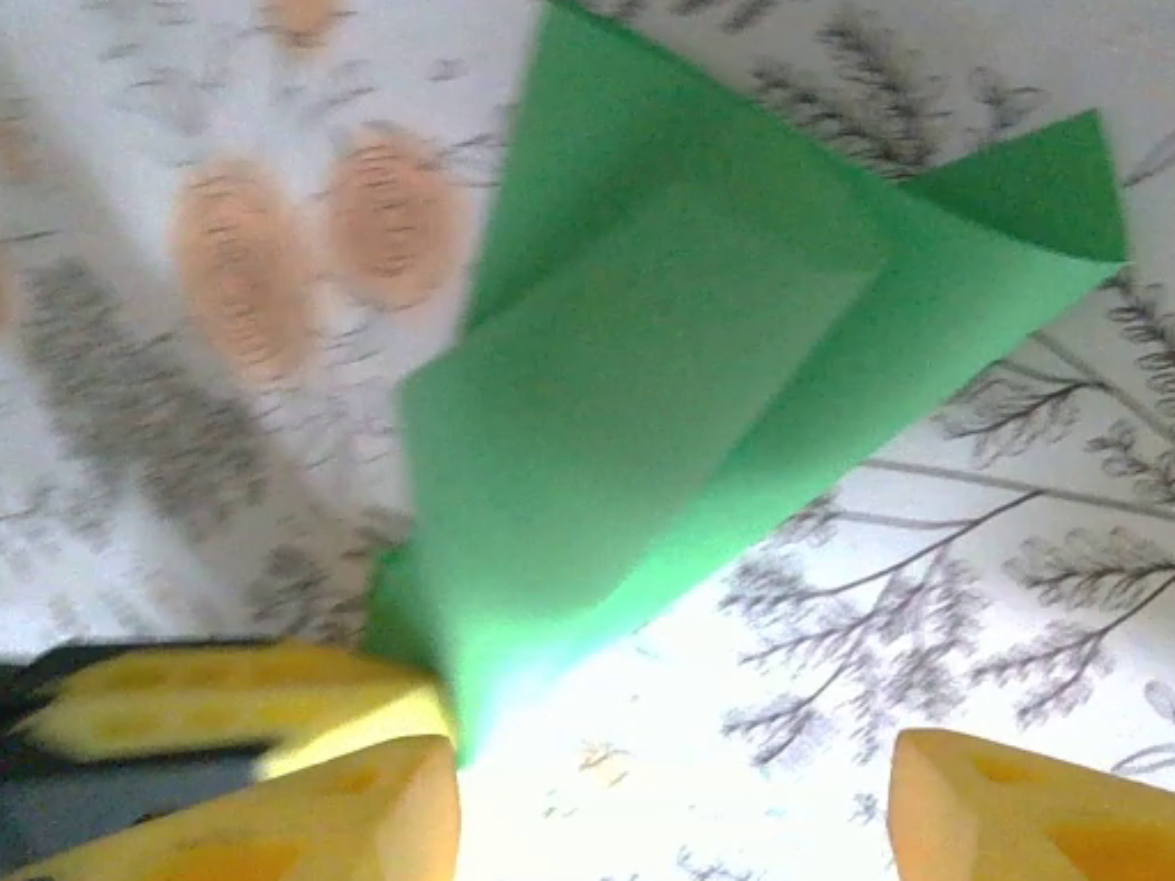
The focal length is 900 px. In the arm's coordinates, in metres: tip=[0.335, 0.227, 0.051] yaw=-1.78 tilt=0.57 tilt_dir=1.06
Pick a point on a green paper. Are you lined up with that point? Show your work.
Green paper: pixel (717, 308)
Spot straight below the gripper: (817, 622)
Gap right in the picture ≈ -0.015 m
Gap up in the picture ≈ 0.043 m
Picture right, in the arm's axes = (cos(yaw), sin(yaw)) = (cos(-1.78), sin(-1.78)) = (-0.208, -0.978)
Picture up, in the arm's axes = (-sin(yaw), cos(yaw)) = (0.978, -0.208)
Move = gap right × picture right + gap up × picture up = -0.015 × (-0.208, -0.978) + 0.043 × (0.978, -0.208) = (0.045, 0.006) m
Goal = tip + move = (0.335, 0.227) + (0.045, 0.006) = (0.380, 0.233) m
Distance to move = √(0.045² + 0.006²) = 0.045 m
Lined up (within 0.02 m)? 0.045 ≥ 0.02, so no
